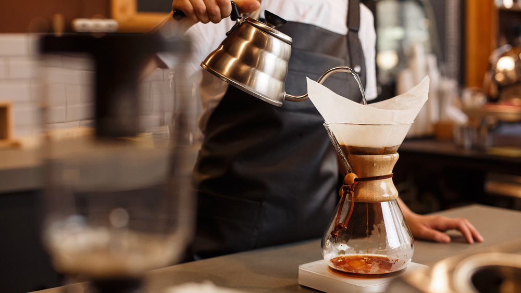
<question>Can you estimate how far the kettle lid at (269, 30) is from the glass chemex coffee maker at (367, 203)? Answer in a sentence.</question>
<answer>The segment joining the glass chemex coffee maker at (367, 203) and the kettle lid at (269, 30) has a length of 29.0cm.</answer>
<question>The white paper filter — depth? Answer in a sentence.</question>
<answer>The white paper filter has a depth from the camera of 105.4cm.</answer>
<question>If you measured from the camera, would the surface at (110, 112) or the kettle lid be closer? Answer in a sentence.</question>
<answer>Comparing the surface at (110, 112) and the kettle lid, the smaller distance from the camera belongs to the surface at (110, 112).</answer>
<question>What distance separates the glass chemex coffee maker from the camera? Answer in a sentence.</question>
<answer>From the lens, the glass chemex coffee maker is about 108.8cm away.</answer>
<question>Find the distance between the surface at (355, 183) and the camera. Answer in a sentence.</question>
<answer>Relative to the camera, the surface at (355, 183) sits at a depth of 108.6cm.</answer>
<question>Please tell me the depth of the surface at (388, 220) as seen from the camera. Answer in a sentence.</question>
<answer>The distance from the camera to the surface at (388, 220) is 108.5cm.</answer>
